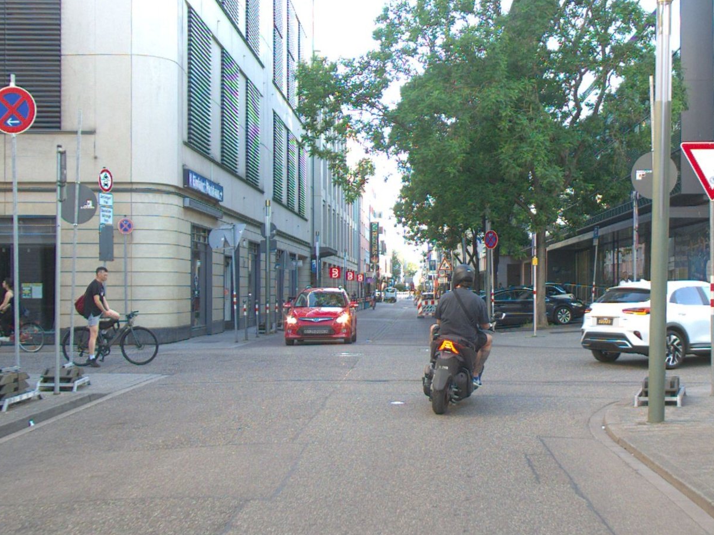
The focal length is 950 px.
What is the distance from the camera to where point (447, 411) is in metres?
11.2

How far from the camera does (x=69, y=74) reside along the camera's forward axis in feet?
90.1

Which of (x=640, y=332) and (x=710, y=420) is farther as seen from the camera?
(x=640, y=332)

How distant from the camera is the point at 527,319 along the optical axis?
106ft

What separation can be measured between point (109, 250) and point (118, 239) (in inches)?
59.6

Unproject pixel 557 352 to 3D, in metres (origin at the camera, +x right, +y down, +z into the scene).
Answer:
(4.35, 1.76, 20.44)

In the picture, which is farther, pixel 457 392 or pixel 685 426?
pixel 457 392

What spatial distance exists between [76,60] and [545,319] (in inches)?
654

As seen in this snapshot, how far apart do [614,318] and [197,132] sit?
58.7 ft

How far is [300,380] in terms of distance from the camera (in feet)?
49.3

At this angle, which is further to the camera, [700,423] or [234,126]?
[234,126]

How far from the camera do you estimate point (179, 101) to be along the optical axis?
1110 inches

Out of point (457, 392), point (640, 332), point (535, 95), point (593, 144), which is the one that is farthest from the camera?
point (593, 144)

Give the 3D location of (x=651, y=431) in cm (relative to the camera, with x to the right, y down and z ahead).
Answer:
(302, 161, 954)

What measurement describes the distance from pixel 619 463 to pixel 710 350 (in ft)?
31.5

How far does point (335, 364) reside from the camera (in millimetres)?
17614

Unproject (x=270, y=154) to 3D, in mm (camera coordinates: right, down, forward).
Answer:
(-4025, -5037, 45364)

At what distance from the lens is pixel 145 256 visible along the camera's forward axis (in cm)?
2722

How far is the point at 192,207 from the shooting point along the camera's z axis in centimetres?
2888

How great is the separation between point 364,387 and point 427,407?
8.06ft

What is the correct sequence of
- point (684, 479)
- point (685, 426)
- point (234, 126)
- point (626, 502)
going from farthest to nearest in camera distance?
point (234, 126)
point (685, 426)
point (684, 479)
point (626, 502)

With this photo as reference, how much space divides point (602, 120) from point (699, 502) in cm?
2304

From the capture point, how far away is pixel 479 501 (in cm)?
678
